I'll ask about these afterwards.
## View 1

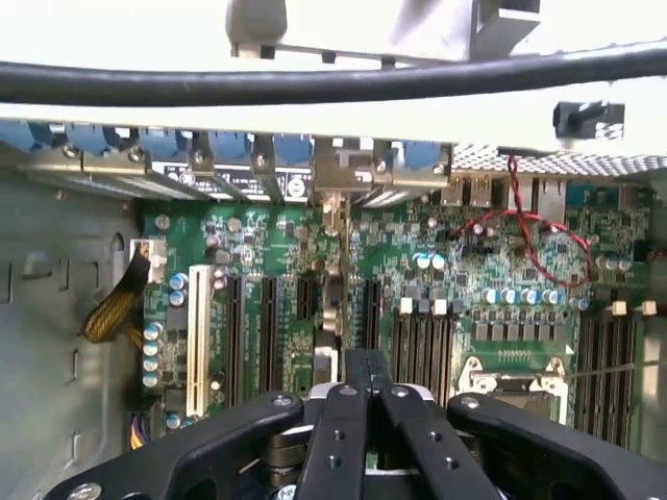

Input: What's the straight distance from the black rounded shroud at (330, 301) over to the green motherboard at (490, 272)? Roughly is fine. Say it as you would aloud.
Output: twelve centimetres
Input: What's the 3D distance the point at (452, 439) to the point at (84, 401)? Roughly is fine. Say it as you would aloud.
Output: eighteen centimetres
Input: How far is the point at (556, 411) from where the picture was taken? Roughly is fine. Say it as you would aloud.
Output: twenty-seven centimetres
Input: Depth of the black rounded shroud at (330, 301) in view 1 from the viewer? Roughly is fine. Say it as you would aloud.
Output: nineteen centimetres
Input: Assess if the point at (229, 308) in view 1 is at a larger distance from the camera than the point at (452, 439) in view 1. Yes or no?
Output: yes
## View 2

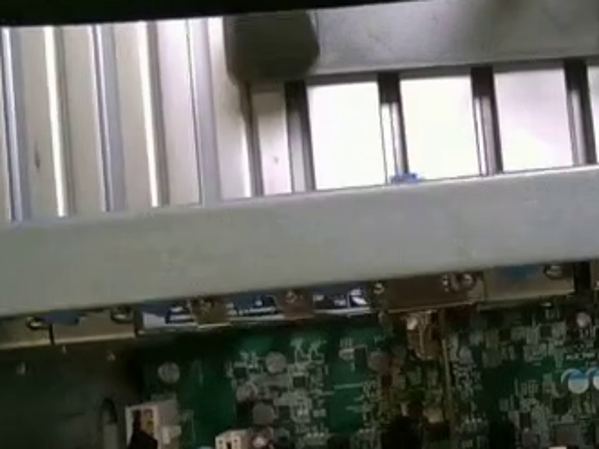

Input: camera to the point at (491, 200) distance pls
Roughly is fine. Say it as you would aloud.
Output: twelve centimetres
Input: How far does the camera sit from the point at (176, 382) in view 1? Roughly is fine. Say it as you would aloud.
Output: twenty-four centimetres
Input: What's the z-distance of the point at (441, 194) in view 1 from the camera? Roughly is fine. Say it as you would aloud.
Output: twenty-four centimetres
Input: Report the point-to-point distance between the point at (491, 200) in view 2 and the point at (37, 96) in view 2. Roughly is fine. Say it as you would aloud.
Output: twenty-five centimetres
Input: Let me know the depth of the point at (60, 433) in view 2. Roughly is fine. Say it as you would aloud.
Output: twenty-three centimetres
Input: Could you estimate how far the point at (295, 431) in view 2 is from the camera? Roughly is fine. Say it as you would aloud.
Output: twenty-seven centimetres
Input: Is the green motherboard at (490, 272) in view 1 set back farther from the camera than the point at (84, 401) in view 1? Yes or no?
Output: yes
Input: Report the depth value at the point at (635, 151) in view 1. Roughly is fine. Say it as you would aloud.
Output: eleven centimetres
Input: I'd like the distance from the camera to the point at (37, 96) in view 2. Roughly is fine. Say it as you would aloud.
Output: thirty-two centimetres
